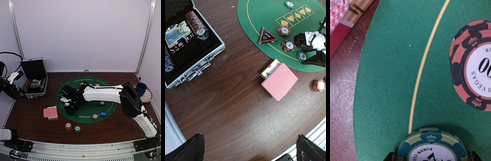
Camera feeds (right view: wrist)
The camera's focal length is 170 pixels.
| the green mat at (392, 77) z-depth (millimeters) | 93 |
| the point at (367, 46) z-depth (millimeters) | 93 |
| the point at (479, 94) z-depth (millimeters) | 75 |
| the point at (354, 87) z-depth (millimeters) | 99 |
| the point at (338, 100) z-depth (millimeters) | 101 |
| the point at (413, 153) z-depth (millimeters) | 85 |
